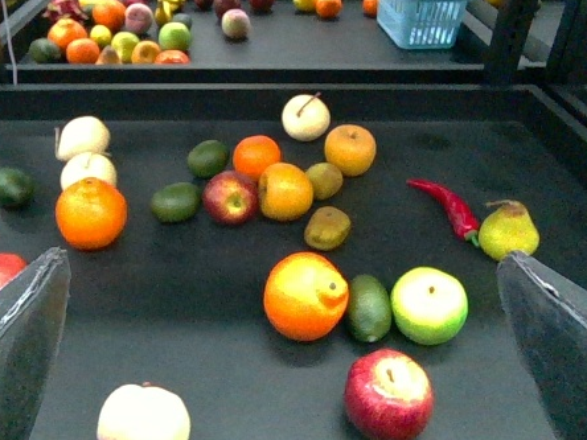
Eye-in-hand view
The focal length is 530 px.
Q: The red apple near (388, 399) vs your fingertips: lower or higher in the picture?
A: lower
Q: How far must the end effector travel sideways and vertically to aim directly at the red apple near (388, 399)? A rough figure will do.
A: right 13 centimeters and down 36 centimeters
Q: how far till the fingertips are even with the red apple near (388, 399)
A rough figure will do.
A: ~22 centimeters
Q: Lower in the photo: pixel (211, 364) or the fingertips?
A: pixel (211, 364)
